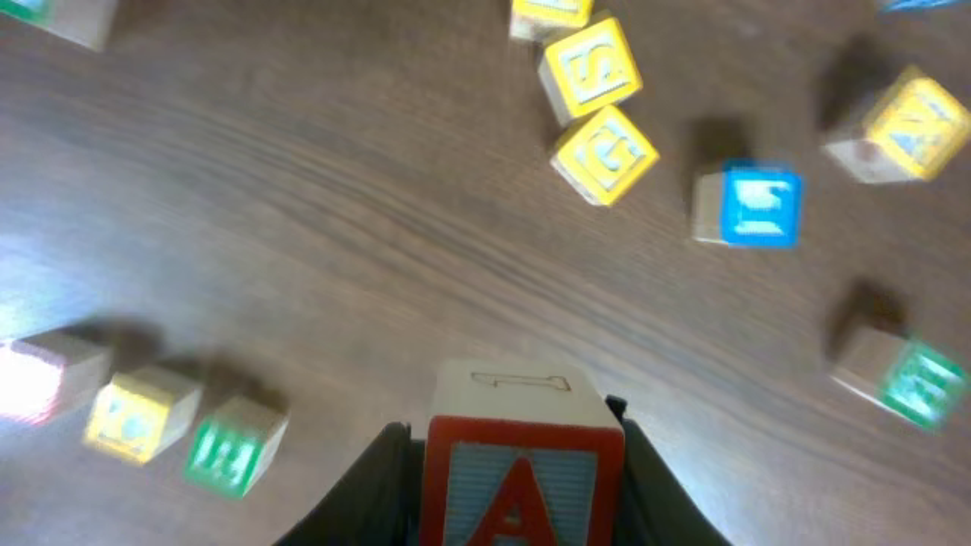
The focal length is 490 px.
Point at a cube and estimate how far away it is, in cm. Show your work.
Position in the image: (604, 156)
Edge pixels: (573, 125), (632, 184)
Apparent size = √((632 − 573)² + (184 − 125)²) = 83 px
Real size ≈ 3.5 cm
Distance from the camera = focal length × real size / apparent size = 490 × 3.5 / 83 = 20.7 cm
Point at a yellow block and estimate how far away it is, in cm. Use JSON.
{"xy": [918, 122], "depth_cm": 20.6}
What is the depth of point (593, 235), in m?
0.242
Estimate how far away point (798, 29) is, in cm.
23.2
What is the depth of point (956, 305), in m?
0.247
